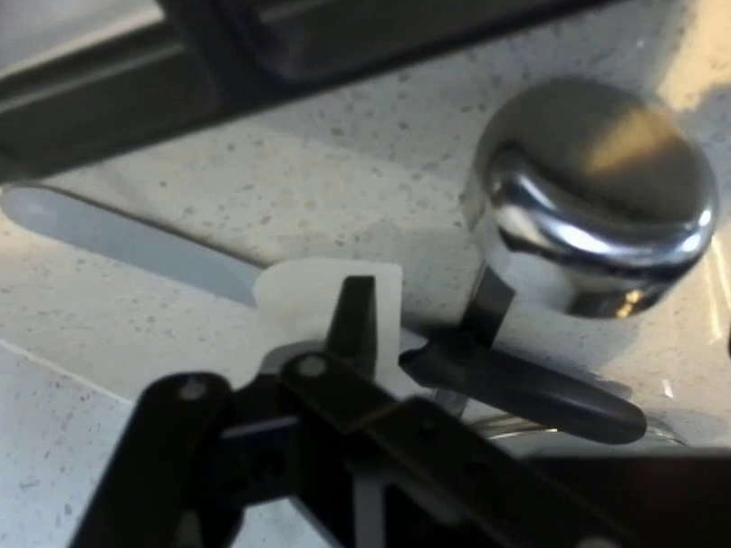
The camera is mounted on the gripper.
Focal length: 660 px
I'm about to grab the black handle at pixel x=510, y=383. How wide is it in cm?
2.3
